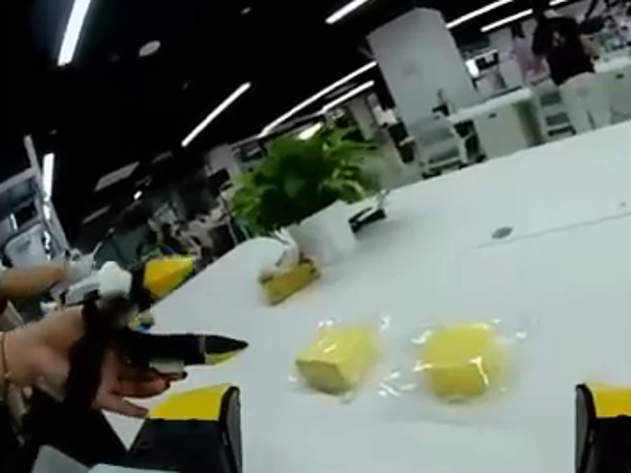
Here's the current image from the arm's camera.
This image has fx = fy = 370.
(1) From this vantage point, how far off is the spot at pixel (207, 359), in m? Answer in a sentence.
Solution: The spot at pixel (207, 359) sits about 0.35 m away.
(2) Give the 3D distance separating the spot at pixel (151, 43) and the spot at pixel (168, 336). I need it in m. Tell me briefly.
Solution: Straight line: 3.71 m.
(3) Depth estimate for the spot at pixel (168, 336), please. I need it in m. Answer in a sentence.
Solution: I'd say 0.35 m.
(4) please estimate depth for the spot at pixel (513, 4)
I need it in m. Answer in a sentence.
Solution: It's 4.46 m away.
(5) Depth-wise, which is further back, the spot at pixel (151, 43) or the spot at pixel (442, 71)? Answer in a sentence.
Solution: The spot at pixel (442, 71) is further.
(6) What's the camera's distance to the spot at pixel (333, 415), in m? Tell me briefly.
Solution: Somewhere near 0.38 m.
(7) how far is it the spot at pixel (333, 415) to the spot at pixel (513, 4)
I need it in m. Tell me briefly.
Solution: approx 6.38 m
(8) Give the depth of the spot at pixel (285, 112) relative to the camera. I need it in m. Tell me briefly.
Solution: Roughly 5.83 m.
